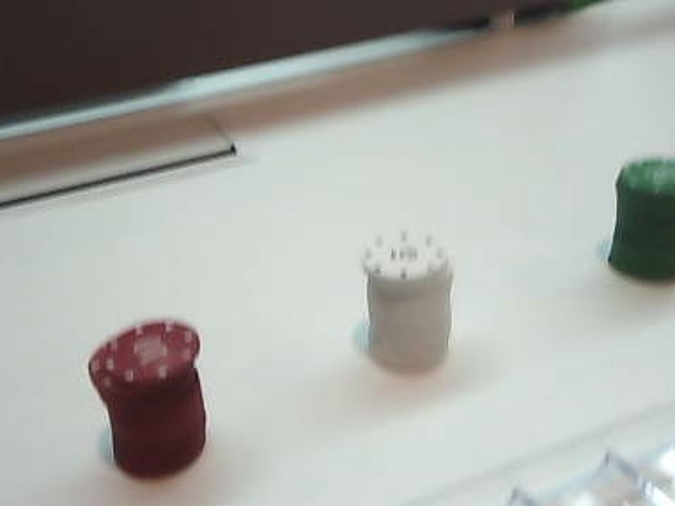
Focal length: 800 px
Operator: closer to camera: the point at (612, 386) or the point at (296, 310)?
Robot: the point at (612, 386)
Operator: How far is the point at (96, 78) from where the picture was taken?
Robot: 66.3 cm
Operator: Depth of the point at (98, 252) from the viewer?
Robot: 49.5 cm
Operator: whats closer to the camera the point at (312, 381) or the point at (553, 241)
Robot: the point at (312, 381)
Operator: distance camera the point at (85, 68)
Robot: 65.5 cm
